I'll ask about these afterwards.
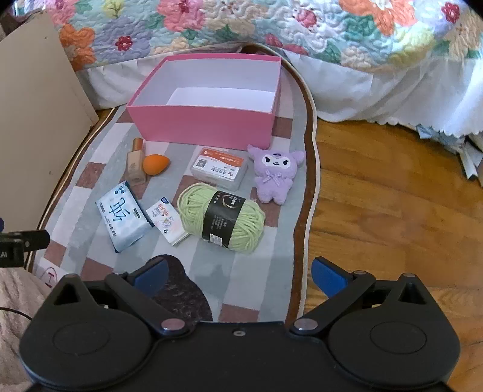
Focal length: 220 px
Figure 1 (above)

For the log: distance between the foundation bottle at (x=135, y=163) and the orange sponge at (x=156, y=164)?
distance from the foundation bottle at (x=135, y=163) to the orange sponge at (x=156, y=164) is roughly 1.7 inches

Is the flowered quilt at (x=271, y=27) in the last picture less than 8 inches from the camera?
Nope.

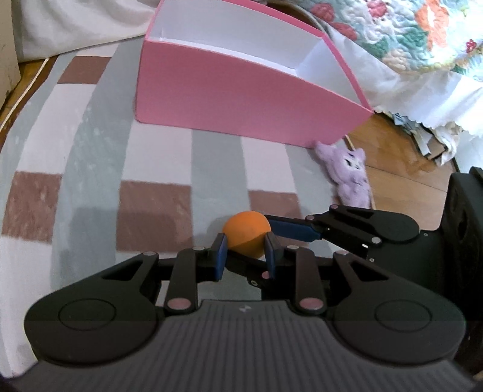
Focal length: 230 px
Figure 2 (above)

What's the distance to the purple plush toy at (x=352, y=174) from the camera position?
The purple plush toy at (x=352, y=174) appears at a camera distance of 11.6 inches.

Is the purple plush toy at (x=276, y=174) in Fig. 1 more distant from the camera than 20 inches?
Nope.

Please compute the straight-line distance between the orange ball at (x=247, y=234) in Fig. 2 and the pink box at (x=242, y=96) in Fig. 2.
The distance from the orange ball at (x=247, y=234) in Fig. 2 to the pink box at (x=242, y=96) in Fig. 2 is 5.5 inches.

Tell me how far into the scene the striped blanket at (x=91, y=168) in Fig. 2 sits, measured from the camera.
Relative to the camera, the striped blanket at (x=91, y=168) in Fig. 2 sits at a depth of 7.2 inches.

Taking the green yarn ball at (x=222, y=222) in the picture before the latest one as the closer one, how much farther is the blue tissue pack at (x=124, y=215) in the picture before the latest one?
Relative to the green yarn ball at (x=222, y=222) in the picture before the latest one, the blue tissue pack at (x=124, y=215) in the picture before the latest one is further back by 2.5 inches.

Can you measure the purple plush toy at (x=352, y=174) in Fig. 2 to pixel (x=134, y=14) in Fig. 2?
The actual distance between the purple plush toy at (x=352, y=174) in Fig. 2 and pixel (x=134, y=14) in Fig. 2 is close to 16.5 inches.

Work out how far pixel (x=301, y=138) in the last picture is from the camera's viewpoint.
The z-distance from the camera to pixel (x=301, y=138) in the last picture is 11.8 inches.

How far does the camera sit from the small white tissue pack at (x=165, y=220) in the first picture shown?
In camera coordinates, the small white tissue pack at (x=165, y=220) in the first picture shown has a depth of 13.8 inches.

